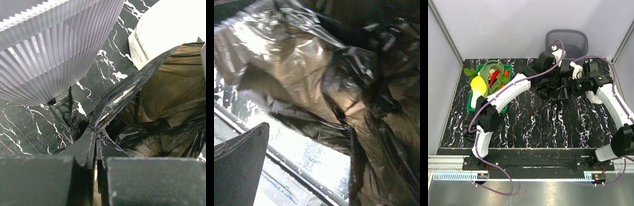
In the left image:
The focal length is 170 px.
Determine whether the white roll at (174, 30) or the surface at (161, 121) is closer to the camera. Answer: the surface at (161, 121)
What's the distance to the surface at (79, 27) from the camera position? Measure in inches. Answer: approx. 5.2 in
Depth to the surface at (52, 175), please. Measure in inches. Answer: approx. 1.3 in
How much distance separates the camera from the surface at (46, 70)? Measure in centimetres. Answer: approx. 17.6 cm
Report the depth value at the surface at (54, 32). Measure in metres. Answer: approx. 0.114 m
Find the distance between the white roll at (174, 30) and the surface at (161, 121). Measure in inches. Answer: approx. 9.8 in
